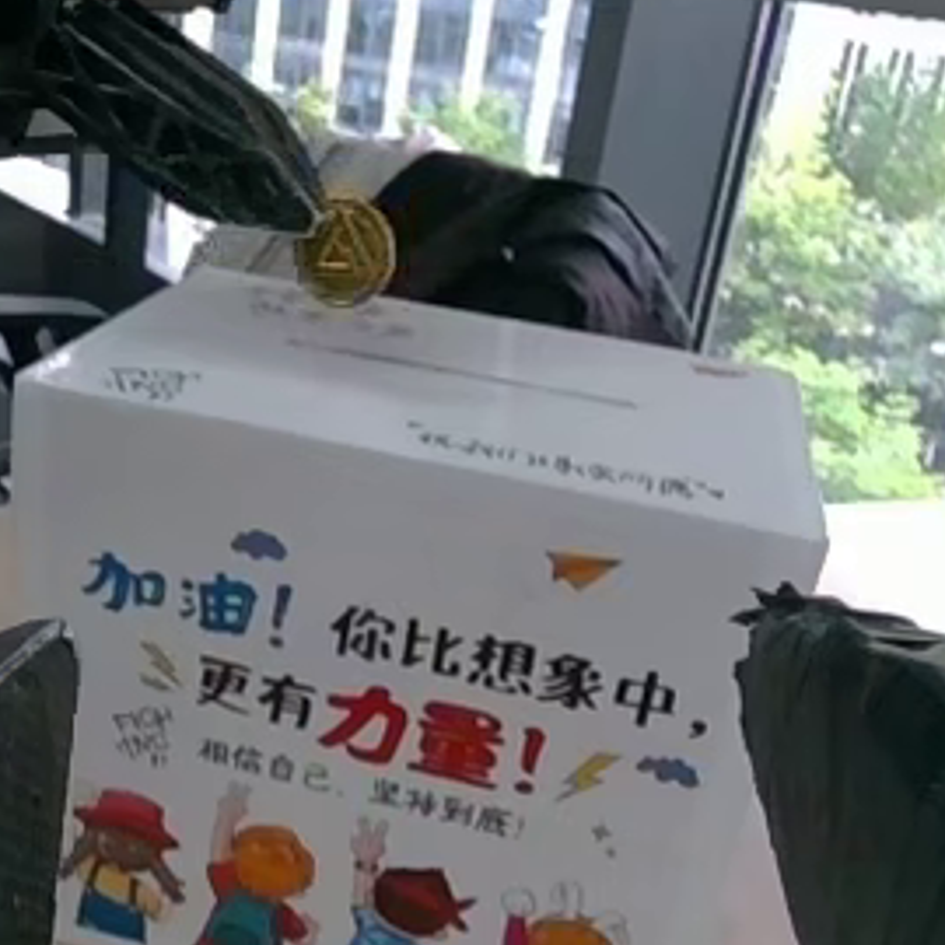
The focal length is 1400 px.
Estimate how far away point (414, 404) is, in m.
0.31
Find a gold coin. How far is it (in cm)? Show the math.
Location: (348, 264)
Endpoints: (346, 197), (346, 306)
Apparent size = 306 − 197 = 109 px
Physical size ≈ 2.7 cm
Depth = focal length × physical size / apparent size = 1400 × 2.7 / 109 = 34.7 cm
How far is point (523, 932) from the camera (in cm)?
30.6
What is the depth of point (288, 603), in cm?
30.2
